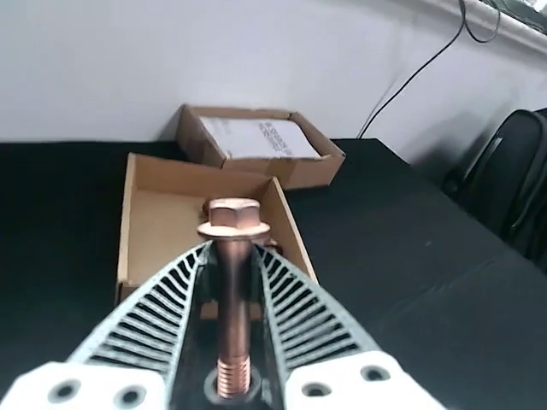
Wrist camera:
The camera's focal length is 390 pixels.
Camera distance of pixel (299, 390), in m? Somewhere near 0.073 m.
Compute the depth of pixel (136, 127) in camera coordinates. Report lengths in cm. I'd say 45.5 cm.
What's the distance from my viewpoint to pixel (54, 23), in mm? Maybe 339 mm.
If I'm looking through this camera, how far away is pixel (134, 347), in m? Approximately 0.083 m.
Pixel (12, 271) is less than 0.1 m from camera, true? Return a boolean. false
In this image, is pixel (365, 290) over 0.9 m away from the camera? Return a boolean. false
